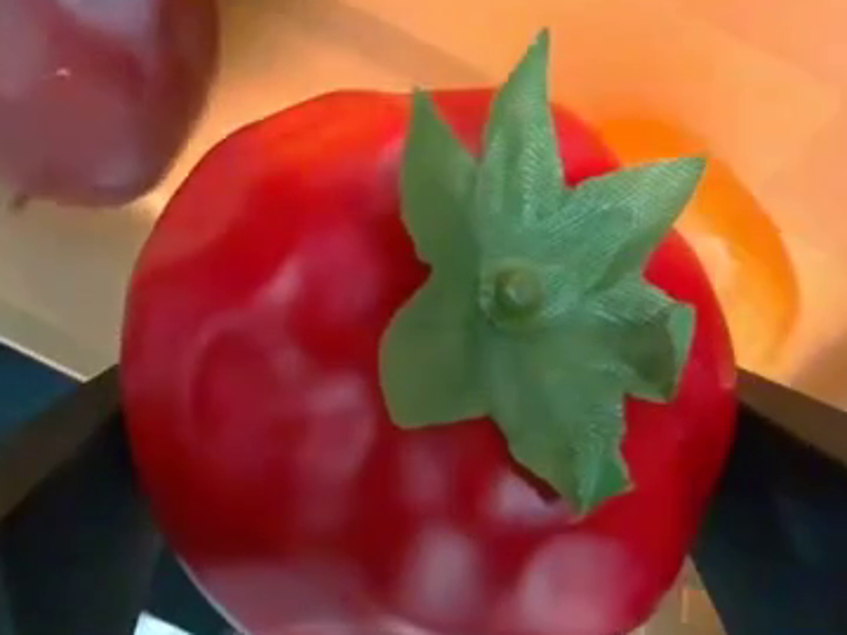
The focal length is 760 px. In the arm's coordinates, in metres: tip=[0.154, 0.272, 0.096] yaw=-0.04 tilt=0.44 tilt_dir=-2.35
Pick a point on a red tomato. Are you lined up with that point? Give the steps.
Red tomato: at (363, 405)
Spot straight below the gripper: (523, 74)
Offset right in the image ≈ 0.000 m
Offset up in the image ≈ 0.029 m (measured in the arm's xy plane; from this camera angle, the point appears below the landing spot)
Image right, in the arm's axes = (cos(yaw), sin(yaw)) = (cos(-0.04), sin(-0.04)) = (0.999, -0.040)
Image up, in the arm's axes = (-sin(yaw), cos(yaw)) = (0.040, 0.999)
Move = offset right · image right + offset up · image up = 0.000 · (0.999, -0.040) + 0.029 · (0.040, 0.999) = (0.001, 0.029) m
New position = tip + move = (0.154, 0.272) + (0.001, 0.029) = (0.155, 0.301) m
Length of the move = √(0.001² + 0.029²) = 0.029 m
Lined up (within 0.02 m)? 0.029 ≥ 0.02, so no
